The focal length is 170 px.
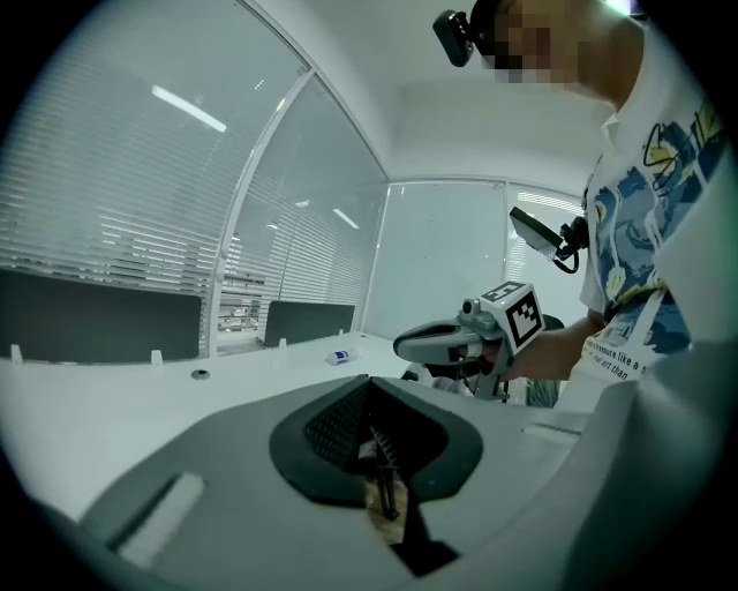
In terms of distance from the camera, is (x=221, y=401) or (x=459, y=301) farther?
(x=459, y=301)

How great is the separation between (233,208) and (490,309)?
848 mm

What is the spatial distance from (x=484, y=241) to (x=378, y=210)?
0.971 metres

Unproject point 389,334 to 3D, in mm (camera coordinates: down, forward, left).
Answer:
(362, 1498, -175)

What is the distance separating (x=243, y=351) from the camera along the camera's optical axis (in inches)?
26.50

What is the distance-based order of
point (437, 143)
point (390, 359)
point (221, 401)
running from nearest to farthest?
1. point (221, 401)
2. point (390, 359)
3. point (437, 143)

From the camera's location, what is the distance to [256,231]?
26.35 inches

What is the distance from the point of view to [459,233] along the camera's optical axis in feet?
4.301

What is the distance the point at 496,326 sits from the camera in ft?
0.580

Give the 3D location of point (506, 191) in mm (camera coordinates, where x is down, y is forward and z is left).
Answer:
(-882, 1148, -1189)

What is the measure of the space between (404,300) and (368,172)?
1.136 meters

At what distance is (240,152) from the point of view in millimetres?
497

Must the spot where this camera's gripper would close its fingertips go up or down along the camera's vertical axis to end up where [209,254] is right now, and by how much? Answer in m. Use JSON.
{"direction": "up", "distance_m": 0.196}

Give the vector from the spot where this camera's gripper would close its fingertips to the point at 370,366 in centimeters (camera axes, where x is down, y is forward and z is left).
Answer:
(33.2, 76.2, 0.0)

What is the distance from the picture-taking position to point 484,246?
1.224 meters

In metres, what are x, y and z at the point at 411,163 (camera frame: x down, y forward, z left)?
(-1.317, 1.507, -0.425)

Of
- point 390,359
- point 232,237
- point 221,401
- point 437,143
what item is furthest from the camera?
point 437,143

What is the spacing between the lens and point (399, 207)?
1545 mm

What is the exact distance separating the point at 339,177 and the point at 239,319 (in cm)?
104.1

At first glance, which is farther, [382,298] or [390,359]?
[382,298]

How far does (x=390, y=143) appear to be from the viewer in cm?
147.6

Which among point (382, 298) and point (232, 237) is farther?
point (382, 298)

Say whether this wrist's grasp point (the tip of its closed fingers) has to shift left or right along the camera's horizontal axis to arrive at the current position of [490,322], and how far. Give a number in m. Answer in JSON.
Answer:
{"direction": "right", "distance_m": 0.132}

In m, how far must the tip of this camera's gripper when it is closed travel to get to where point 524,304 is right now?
0.187

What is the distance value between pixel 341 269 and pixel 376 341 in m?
0.614

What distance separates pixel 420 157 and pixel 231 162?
168.9cm

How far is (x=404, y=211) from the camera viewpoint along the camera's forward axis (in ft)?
4.992
